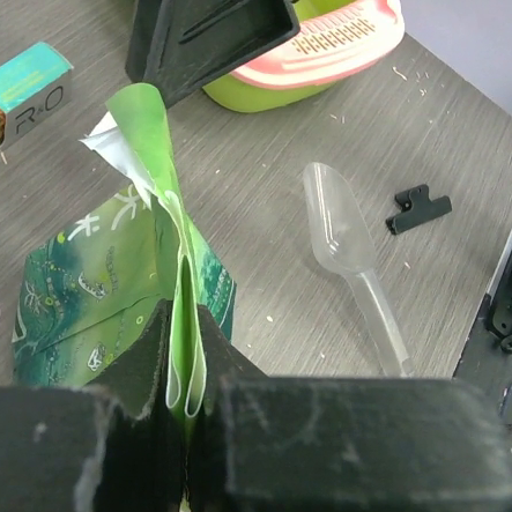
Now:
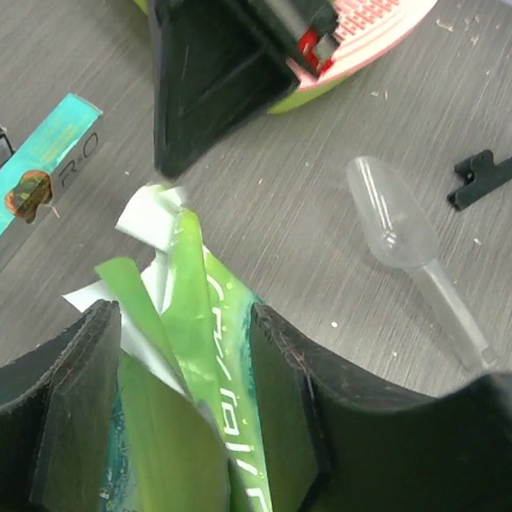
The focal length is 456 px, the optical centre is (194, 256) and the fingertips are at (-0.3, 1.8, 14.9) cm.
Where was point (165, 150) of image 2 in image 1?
[157, 73]
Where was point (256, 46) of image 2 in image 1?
out of view
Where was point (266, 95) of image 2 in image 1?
[265, 39]
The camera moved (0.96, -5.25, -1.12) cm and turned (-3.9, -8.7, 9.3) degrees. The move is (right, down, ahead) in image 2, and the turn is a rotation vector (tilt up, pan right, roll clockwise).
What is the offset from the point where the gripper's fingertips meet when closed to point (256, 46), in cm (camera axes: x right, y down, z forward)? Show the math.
In image 1: out of view, so can't triangulate
Depth by eye ≈ 19.4 cm
Right of the camera = (x − centre x) × depth ÷ focal length = (256 − 194) × 19.4 ÷ 456 = 2.6 cm
Down from the camera = (y − centre y) × depth ÷ focal length = (46 − 256) × 19.4 ÷ 456 = -8.9 cm
From the fingertips = (right, down, depth) − fingertips = (2.6, -8.9, 19.4) − (-0.3, 1.8, 14.9) = (2.9, -10.7, 4.5) cm
Between the fingers? no
